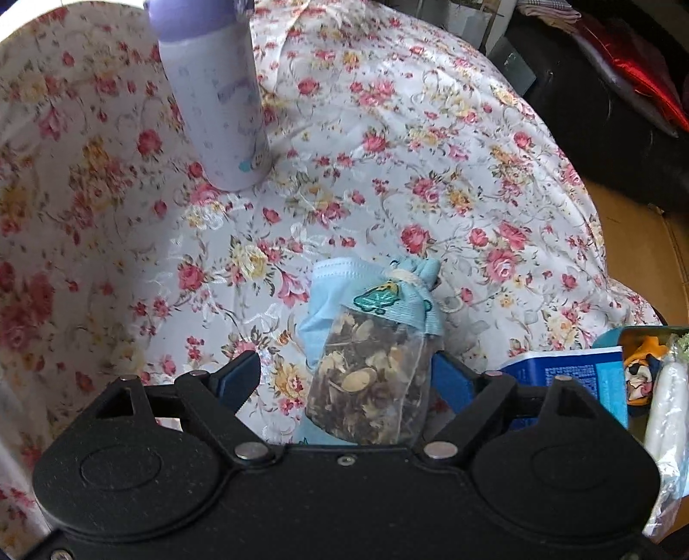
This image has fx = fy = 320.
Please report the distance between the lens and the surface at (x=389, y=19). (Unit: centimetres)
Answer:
41.1 centimetres
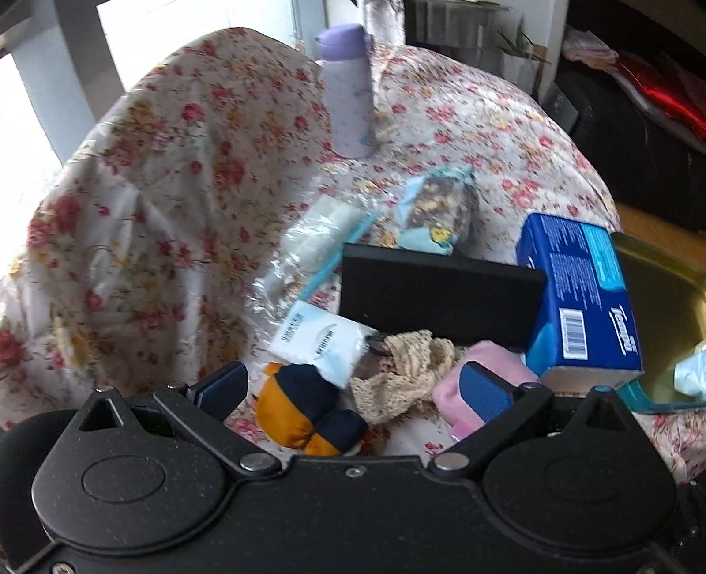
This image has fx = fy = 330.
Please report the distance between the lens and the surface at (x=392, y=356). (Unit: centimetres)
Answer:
22.7 centimetres
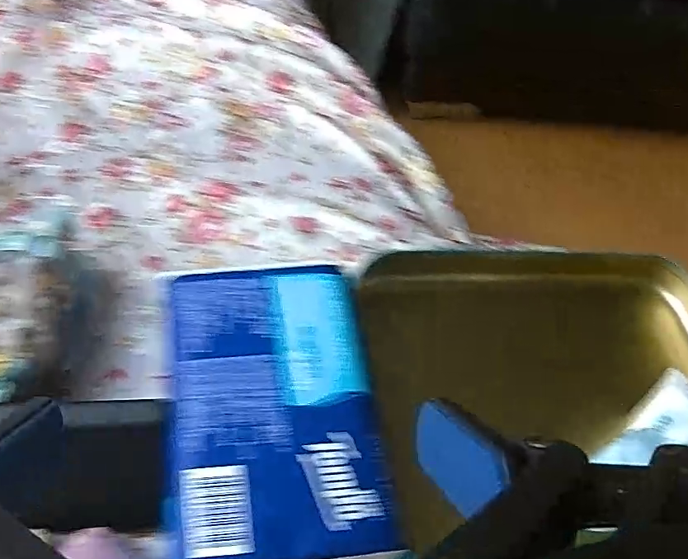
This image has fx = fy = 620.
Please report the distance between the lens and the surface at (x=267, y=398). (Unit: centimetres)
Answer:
26.7 centimetres
